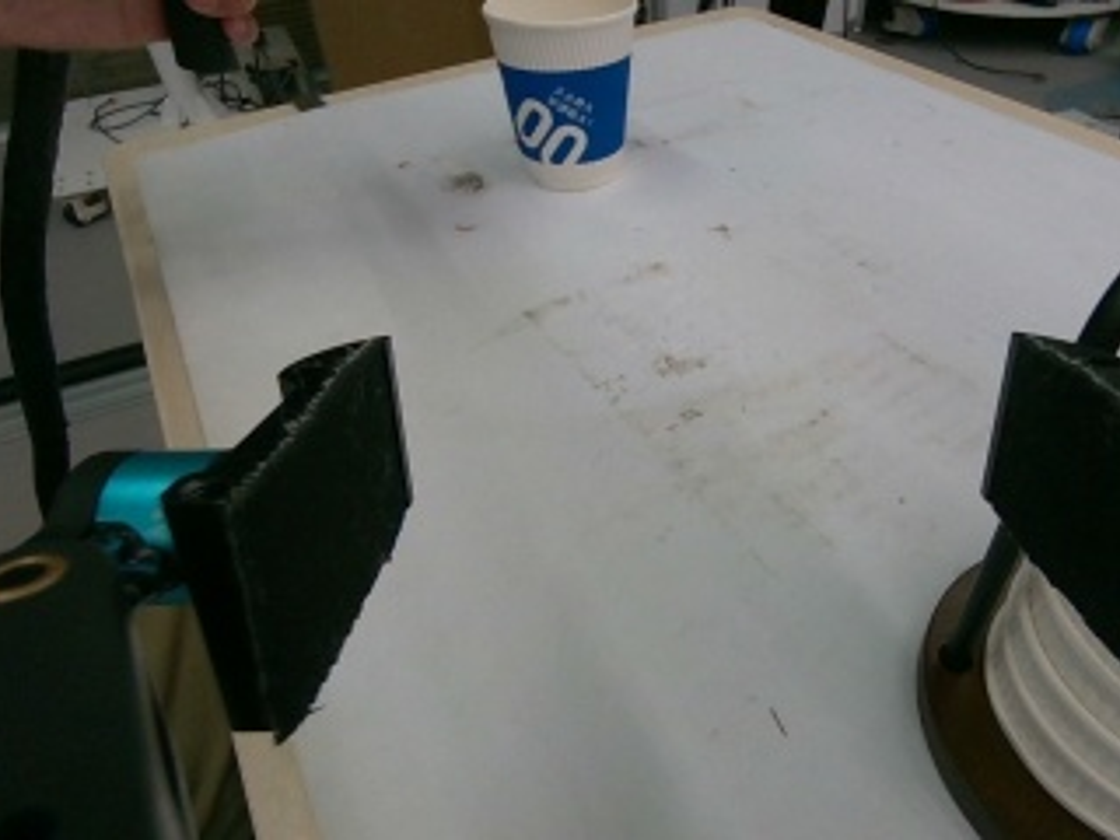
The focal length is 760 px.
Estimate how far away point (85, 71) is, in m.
2.313
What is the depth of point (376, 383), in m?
0.099
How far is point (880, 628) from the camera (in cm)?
22.4
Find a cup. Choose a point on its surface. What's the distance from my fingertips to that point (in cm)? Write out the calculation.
Where the fingertips would meet: at (697, 463), depth ≈ 11.2 cm
Cup: at (561, 40), depth ≈ 37.2 cm
Forward = object depth - fingertip depth = 37.2 - 11.2 = 26.0 cm
Right of the fingertips ≈ -4.6 cm
Down from the fingertips ≈ -19.3 cm
Distance = √(forward² + right² + down²) = √(26.0² + (-4.6)² + (-19.3)²) = 32.7 cm
